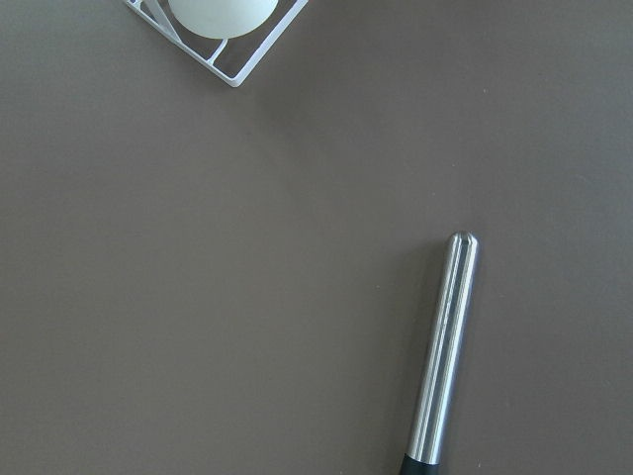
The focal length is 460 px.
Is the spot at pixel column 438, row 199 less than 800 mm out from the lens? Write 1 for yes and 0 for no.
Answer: 1
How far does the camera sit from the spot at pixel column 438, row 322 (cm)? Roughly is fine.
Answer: 35 cm
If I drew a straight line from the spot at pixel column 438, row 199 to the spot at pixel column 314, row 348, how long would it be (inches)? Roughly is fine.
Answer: 6 in
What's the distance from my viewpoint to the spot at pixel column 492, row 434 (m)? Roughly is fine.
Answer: 0.36 m
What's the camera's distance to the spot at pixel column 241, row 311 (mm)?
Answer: 364 mm
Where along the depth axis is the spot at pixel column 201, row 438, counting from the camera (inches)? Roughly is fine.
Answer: 14 in
